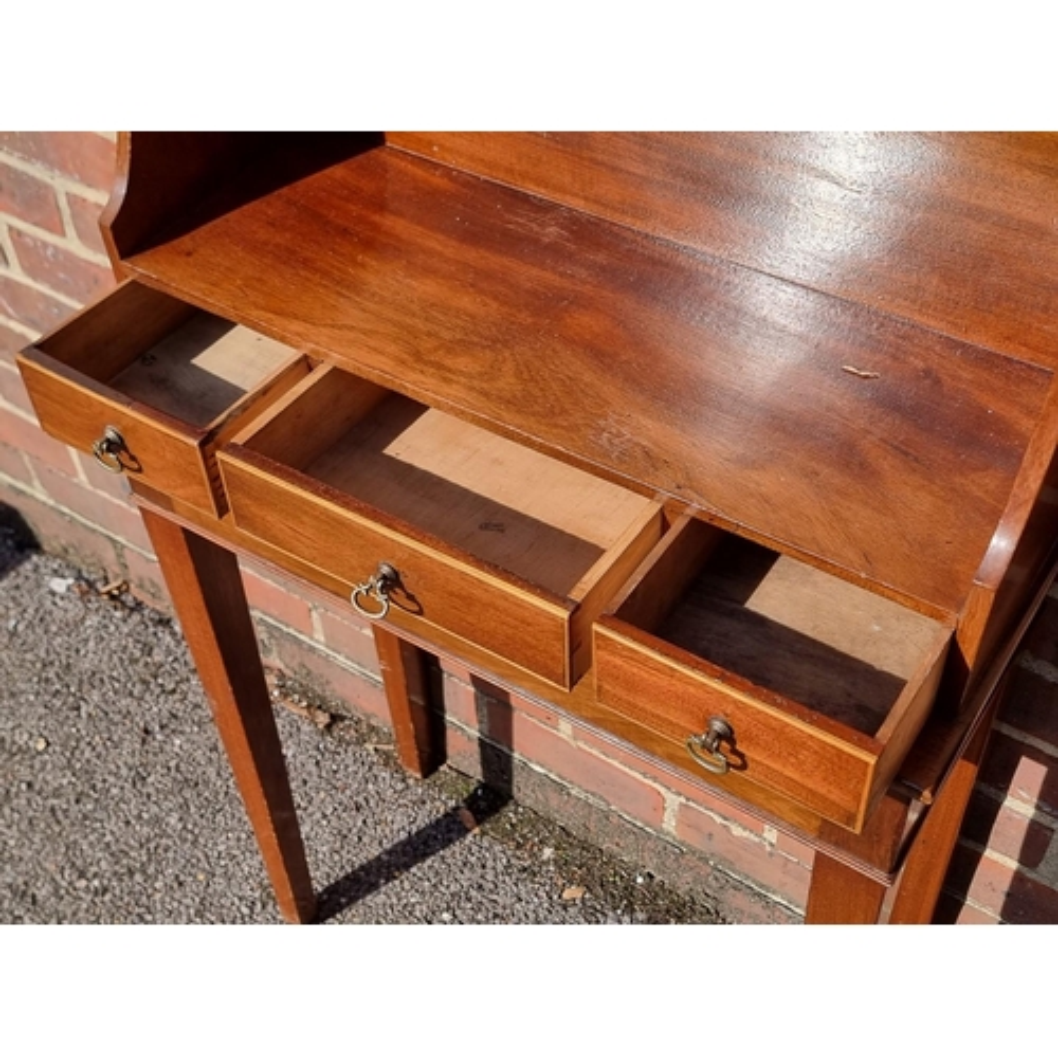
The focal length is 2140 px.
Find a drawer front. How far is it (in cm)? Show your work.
Pixel: (409, 557)
Edge pixels: (223, 477), (566, 654)
Apparent span = √((566 - 223)² + (654 - 477)²) = 386 px
Physical span ≈ 27.5 cm
Depth = focal length · physical span / apparent span = 2140 · 27.5 / 386 = 152.5 cm
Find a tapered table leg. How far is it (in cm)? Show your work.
Pixel: (235, 697)
Edge pixels: (168, 519), (307, 921)
Apparent span = √((307 - 168)² + (921 - 519)²) = 425 px
Physical span ≈ 39.5 cm
Depth = focal length · physical span / apparent span = 2140 · 39.5 / 425 = 198.9 cm
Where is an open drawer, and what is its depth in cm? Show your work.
Pixel: (439, 519)
Edge pixels: (235, 439), (612, 591)
Apparent span = √((612 - 235)² + (591 - 439)²) = 406 px
Physical span ≈ 29.9 cm
Depth = focal length · physical span / apparent span = 2140 · 29.9 / 406 = 157.6 cm
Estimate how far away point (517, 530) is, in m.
1.583
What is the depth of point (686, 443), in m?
1.528
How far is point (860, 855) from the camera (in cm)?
147.4
